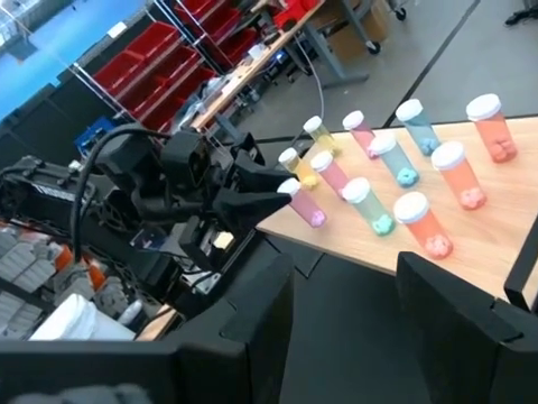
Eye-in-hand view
### Trading the positions of the pink medicine bottle at column 483, row 110 and the yellow bottle at column 291, row 162, which of them, the yellow bottle at column 291, row 162 or the pink medicine bottle at column 483, row 110, moves to the left?
The pink medicine bottle

### If the yellow bottle at column 291, row 162 slid into the pink medicine bottle at column 483, row 110, which way would the pink medicine bottle at column 483, row 110 get knocked from the camera's view, left or right?
Right

